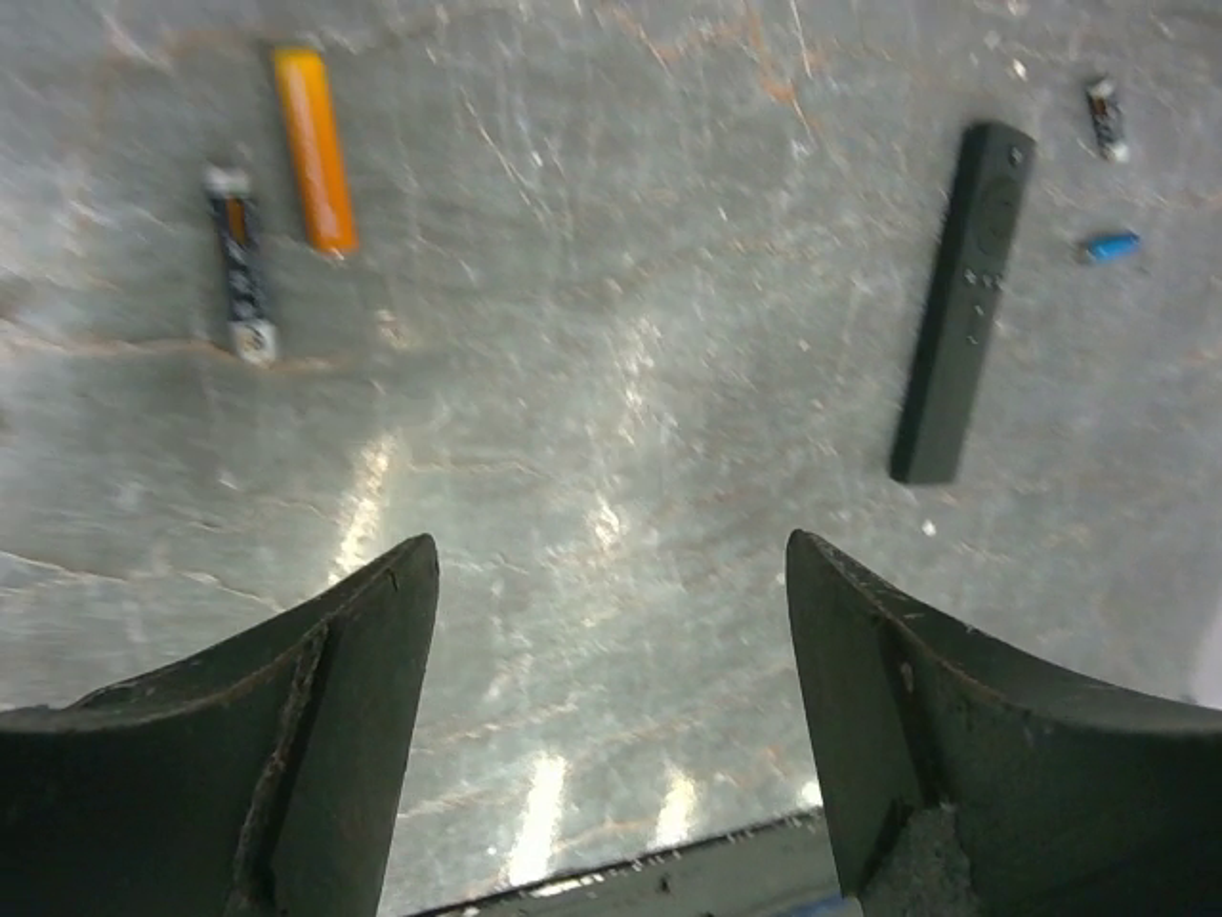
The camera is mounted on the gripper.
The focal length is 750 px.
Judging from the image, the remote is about 15.0 cm long.
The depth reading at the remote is 29.8 cm.
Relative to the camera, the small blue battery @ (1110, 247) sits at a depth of 36.9 cm.
